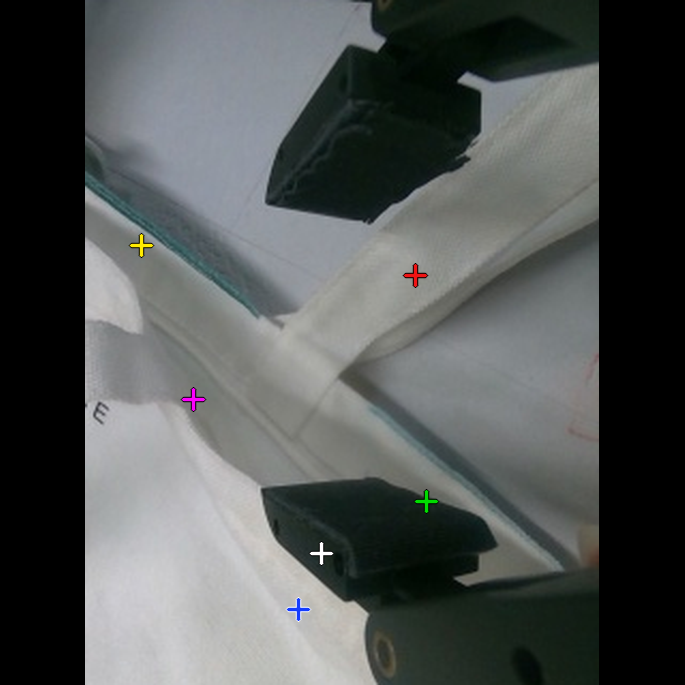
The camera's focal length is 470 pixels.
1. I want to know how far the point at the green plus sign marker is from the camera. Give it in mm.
90
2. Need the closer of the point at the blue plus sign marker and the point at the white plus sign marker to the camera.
point at the white plus sign marker
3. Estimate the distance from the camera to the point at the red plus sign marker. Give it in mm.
131
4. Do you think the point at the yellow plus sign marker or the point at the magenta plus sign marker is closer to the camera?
point at the magenta plus sign marker
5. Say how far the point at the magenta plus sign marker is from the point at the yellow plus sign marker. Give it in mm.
70
